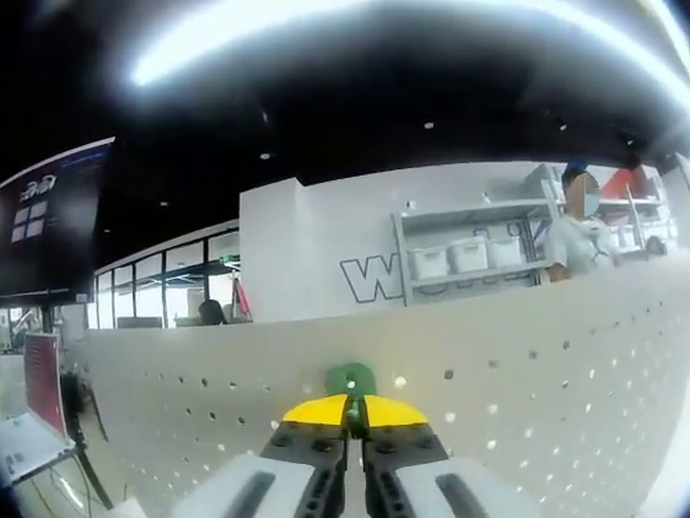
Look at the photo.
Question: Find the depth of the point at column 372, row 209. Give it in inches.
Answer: 108.9 in.

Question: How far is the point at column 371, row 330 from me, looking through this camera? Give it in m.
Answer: 0.128 m.

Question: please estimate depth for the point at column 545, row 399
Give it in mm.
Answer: 102 mm.

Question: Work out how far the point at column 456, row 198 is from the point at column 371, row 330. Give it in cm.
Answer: 283.0 cm.

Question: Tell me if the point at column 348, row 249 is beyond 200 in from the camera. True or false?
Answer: False.

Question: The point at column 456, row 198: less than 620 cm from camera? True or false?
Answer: True.

